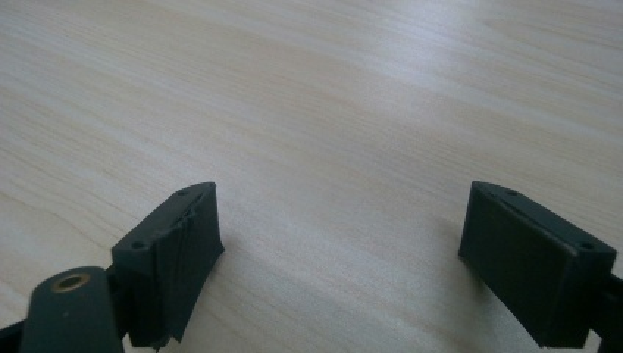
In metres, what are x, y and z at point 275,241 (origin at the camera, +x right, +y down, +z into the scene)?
(-0.012, 0.023, 0.112)

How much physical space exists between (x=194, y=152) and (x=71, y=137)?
5.5 centimetres

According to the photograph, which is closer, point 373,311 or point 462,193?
point 373,311

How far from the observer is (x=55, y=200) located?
120 millimetres

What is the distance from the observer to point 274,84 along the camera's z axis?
149mm

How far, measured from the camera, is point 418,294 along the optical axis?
0.335 ft

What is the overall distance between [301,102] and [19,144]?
0.397 feet

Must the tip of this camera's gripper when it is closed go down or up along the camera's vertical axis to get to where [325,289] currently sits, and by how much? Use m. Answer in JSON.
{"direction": "down", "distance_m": 0.030}

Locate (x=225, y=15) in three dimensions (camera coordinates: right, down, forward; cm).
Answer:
(-4.7, -8.9, 17.7)

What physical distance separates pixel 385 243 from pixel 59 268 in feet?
0.366

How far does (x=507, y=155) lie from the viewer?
12.8 centimetres

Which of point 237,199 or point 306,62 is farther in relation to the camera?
point 306,62

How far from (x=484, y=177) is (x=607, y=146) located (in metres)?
0.056

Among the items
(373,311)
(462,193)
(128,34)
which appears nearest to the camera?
(373,311)

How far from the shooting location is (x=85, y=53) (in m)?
0.162

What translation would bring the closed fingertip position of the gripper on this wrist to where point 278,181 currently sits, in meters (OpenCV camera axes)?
(-0.021, -0.004, 0.011)

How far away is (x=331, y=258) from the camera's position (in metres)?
0.108

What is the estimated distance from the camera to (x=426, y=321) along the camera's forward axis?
98 mm

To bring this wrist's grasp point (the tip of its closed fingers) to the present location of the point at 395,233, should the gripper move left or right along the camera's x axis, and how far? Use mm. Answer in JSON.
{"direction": "right", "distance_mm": 21}

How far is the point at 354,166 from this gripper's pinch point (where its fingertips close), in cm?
1.9

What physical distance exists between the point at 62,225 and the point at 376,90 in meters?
0.137

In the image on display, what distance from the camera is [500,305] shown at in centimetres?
10.0

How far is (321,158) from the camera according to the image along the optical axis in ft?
0.422

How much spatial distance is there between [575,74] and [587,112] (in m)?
0.024

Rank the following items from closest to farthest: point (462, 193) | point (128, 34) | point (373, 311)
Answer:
point (373, 311), point (462, 193), point (128, 34)

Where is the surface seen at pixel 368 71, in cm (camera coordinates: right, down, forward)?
(2.7, -5.0, 15.3)

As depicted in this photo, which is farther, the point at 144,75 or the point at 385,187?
the point at 144,75
